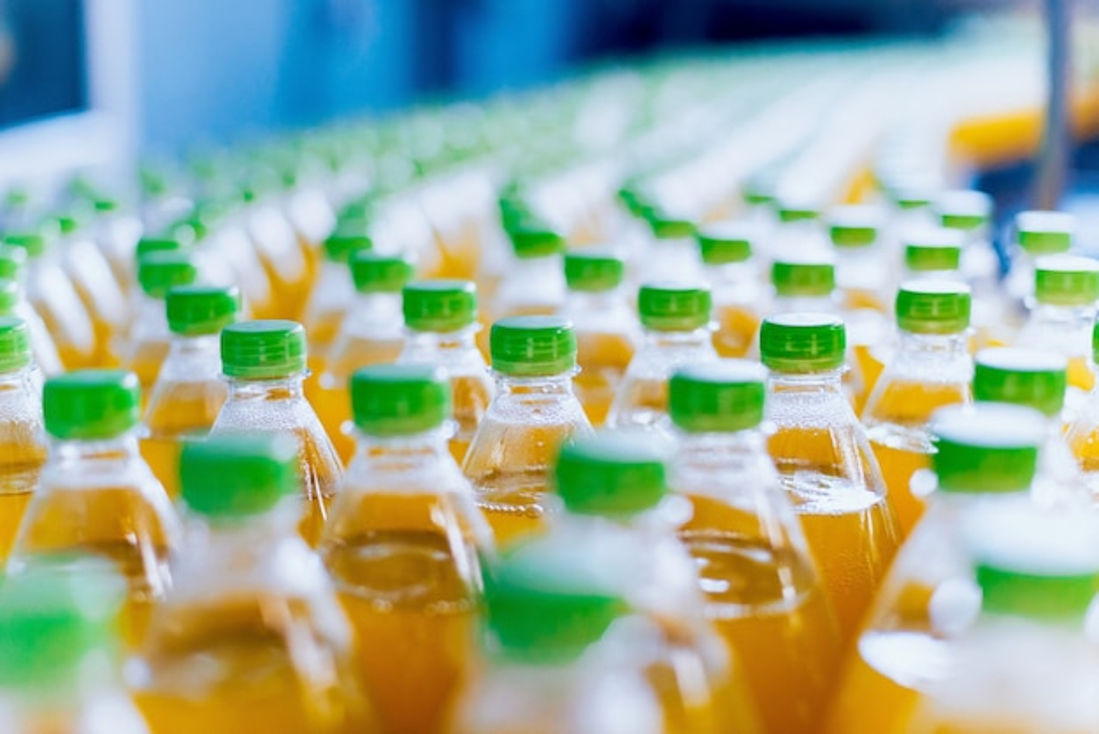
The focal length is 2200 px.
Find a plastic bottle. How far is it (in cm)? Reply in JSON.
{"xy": [827, 460], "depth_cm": 72.7}
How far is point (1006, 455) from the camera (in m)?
0.578
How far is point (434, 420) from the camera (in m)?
0.618
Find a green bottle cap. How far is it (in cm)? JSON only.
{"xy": [548, 599], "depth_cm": 49.5}
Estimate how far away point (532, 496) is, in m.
0.722
